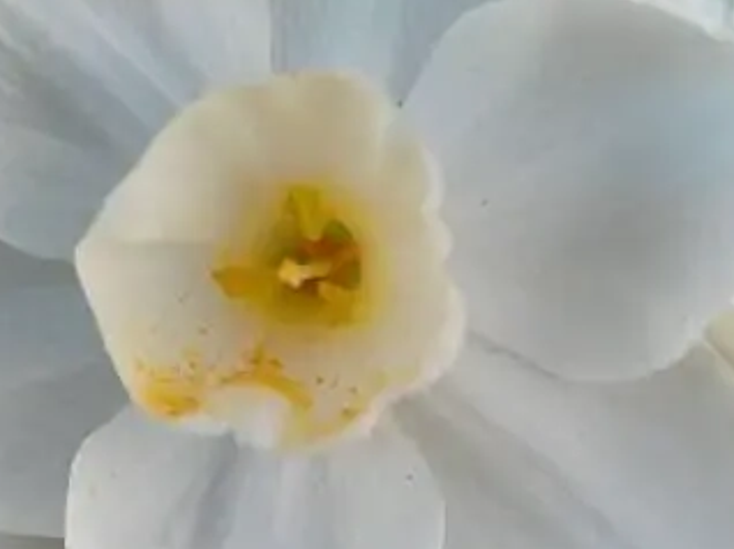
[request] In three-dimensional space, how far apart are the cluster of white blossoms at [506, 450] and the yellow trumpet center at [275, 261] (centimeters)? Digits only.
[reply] 1.2
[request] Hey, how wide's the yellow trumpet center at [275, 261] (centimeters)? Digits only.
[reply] 1.5
